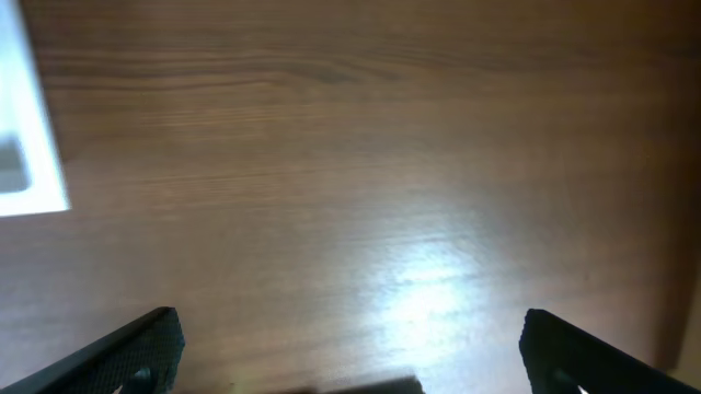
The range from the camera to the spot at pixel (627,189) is 374 millimeters.
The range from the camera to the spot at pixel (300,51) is 284 millimeters.
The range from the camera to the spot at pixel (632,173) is 370 millimeters.
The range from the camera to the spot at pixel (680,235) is 403 millimeters.
